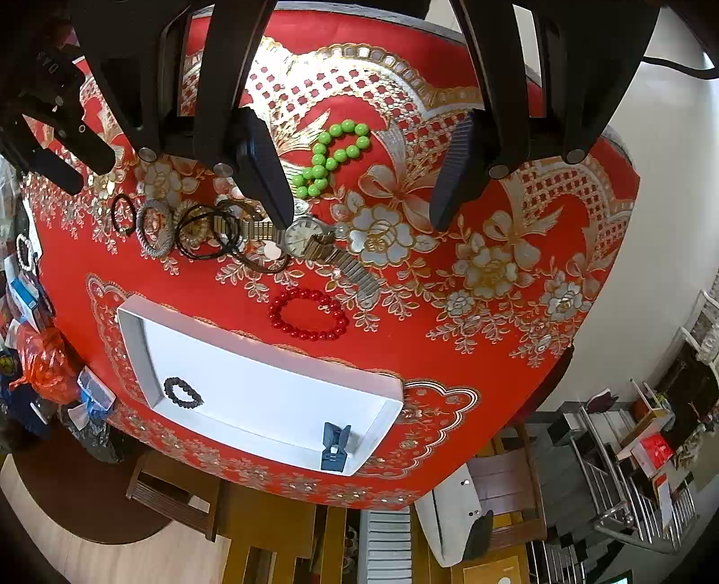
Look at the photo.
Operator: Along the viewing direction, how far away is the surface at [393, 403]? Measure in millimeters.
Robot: Around 279 millimeters.
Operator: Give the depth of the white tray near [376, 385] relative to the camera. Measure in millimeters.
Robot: Around 265 millimeters.
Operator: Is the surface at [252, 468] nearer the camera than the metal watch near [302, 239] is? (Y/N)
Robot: N.
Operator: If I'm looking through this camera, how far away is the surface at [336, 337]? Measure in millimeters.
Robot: Around 260 millimeters.
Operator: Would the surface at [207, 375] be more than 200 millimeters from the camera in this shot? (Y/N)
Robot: Y.
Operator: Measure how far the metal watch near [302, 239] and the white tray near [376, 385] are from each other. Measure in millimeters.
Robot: Around 158 millimeters.
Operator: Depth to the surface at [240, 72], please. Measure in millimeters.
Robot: Around 42 millimeters.
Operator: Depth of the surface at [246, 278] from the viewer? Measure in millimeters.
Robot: Around 235 millimeters.
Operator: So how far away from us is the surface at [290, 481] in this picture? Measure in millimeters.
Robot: Around 457 millimeters.
